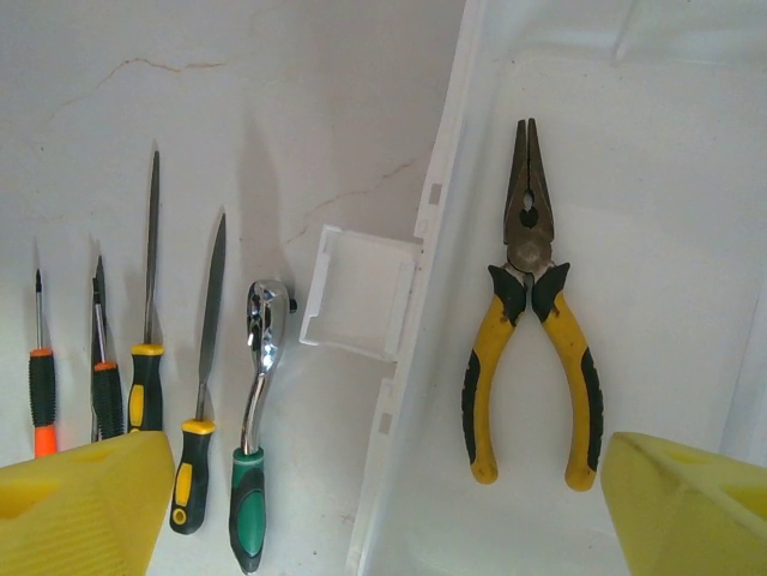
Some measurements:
- The orange-and-black screwdriver located at 41,357 is the destination. Which way should the yellow-handled pliers located at 529,221 be pushed: left or right?
- left
- If the orange-and-black screwdriver located at 41,357 were slid to the yellow-handled pliers located at 529,221, which way would it move in the image, down or up?
- up
- Does moving the gripper forward 290 mm result in the fingertips stopping short of the orange-and-black screwdriver located at 41,357?
- no
